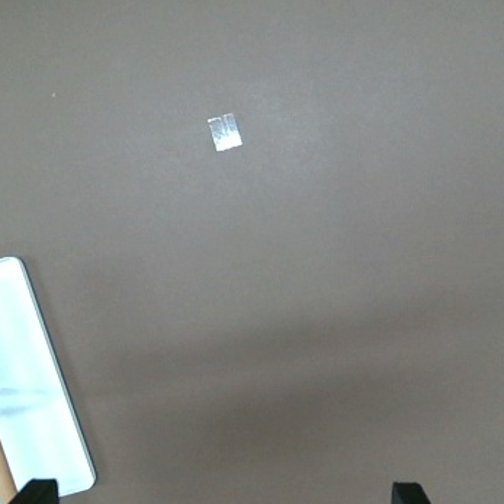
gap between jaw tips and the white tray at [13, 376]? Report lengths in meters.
about 0.435 meters
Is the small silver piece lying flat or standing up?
The small silver piece is lying flat.
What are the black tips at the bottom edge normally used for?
Gripping objects
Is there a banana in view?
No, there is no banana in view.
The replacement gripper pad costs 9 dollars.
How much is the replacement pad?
The replacement pad costs 9 dollars.
